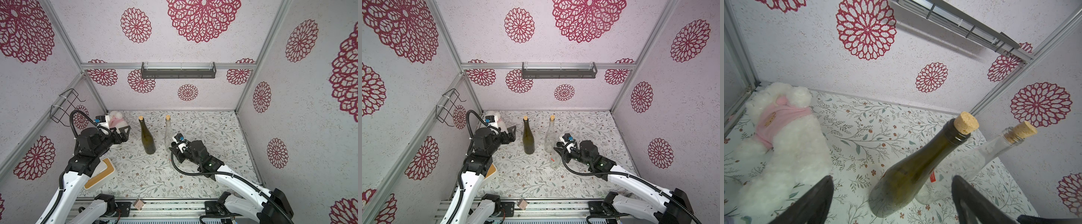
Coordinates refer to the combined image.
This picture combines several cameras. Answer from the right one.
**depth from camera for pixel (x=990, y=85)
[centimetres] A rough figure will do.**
76cm

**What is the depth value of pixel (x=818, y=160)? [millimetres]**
261mm

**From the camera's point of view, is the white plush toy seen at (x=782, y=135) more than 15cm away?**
yep

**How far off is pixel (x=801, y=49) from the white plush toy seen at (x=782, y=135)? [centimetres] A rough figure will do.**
30cm

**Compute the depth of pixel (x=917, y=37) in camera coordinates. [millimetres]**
489mm

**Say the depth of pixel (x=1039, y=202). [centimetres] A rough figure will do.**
58cm

